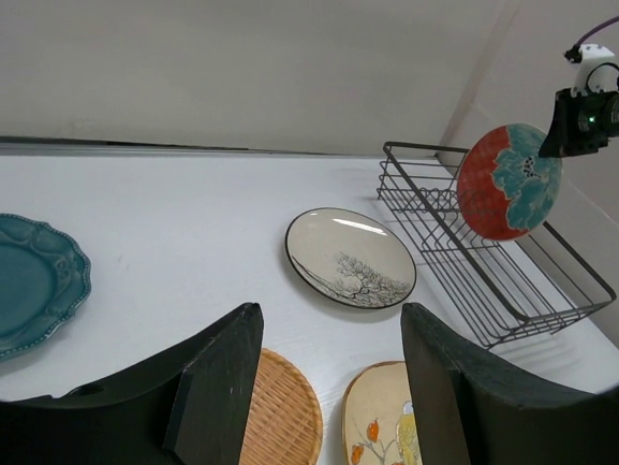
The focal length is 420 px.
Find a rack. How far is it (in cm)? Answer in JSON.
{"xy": [530, 285], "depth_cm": 80.6}
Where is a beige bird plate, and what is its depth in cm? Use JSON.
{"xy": [380, 432], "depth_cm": 46.9}
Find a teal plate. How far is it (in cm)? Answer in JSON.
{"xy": [44, 265], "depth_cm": 46.7}
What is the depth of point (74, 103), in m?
0.610
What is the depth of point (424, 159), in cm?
104.6
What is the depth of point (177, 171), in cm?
67.4
